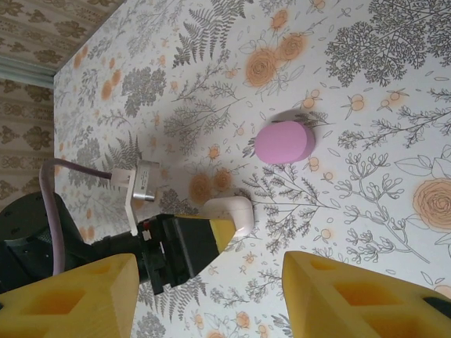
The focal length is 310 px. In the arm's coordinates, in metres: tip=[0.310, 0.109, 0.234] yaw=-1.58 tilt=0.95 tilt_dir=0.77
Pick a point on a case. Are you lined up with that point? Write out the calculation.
Case: pixel (235, 211)
Going straight down, the gripper lands at: (397, 224)
Offset right in the image: about -0.153 m
Offset up in the image: about 0.012 m
Image right, in the arm's axes = (cos(yaw), sin(yaw)) = (cos(-1.58), sin(-1.58)) = (-0.009, -1.000)
Image up, in the arm's axes = (-sin(yaw), cos(yaw)) = (1.000, -0.009)
Move = offset right * image right + offset up * image up = -0.153 * (-0.009, -1.000) + 0.012 * (1.000, -0.009) = (0.013, 0.153) m
Target = tip + move = (0.310, 0.109) + (0.013, 0.153) = (0.323, 0.262) m
Distance to move = sqrt(0.013^2 + 0.153^2) = 0.154 m
Lined up (within 0.02 m)? 0.154 >= 0.02, so no
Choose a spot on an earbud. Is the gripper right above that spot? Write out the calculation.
Earbud: pixel (284, 141)
Going straight down, the gripper lands at: (397, 224)
Offset right in the image: about -0.083 m
Offset up in the image: about 0.079 m
Image right, in the arm's axes = (cos(yaw), sin(yaw)) = (cos(-1.58), sin(-1.58)) = (-0.009, -1.000)
Image up, in the arm's axes = (-sin(yaw), cos(yaw)) = (1.000, -0.009)
Move = offset right * image right + offset up * image up = -0.083 * (-0.009, -1.000) + 0.079 * (1.000, -0.009) = (0.080, 0.082) m
Target = tip + move = (0.310, 0.109) + (0.080, 0.082) = (0.390, 0.191) m
Distance to move = sqrt(0.080^2 + 0.082^2) = 0.115 m
Lined up (within 0.02 m)? 0.115 >= 0.02, so no
